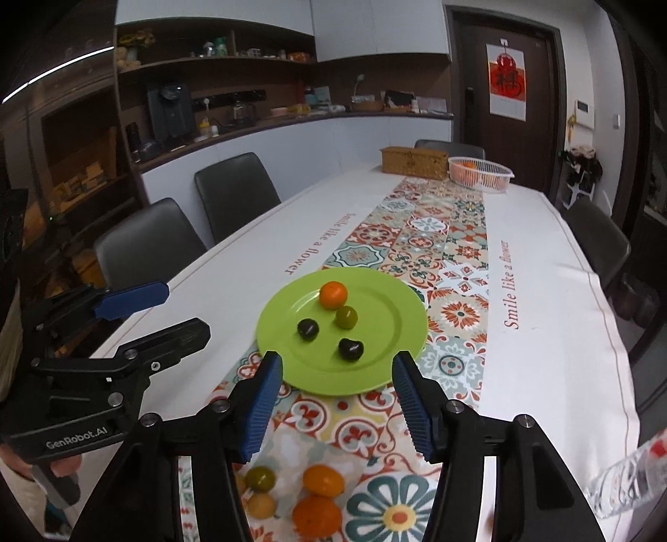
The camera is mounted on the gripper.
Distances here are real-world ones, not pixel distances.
The spot at (380,335) and the spot at (378,282) are 9.2 cm apart.
The spot at (404,224) appears at a camera distance of 55.9 cm.
Seen from the camera, the spot at (378,282) lies at a depth of 37.5 cm.
Of the spot at (176,224) and the spot at (284,358), the shallower in depth is the spot at (284,358).
The camera sees the spot at (262,116) at a depth of 153.7 cm.
The estimated depth of the spot at (380,335) from the camera is 31.2 cm.
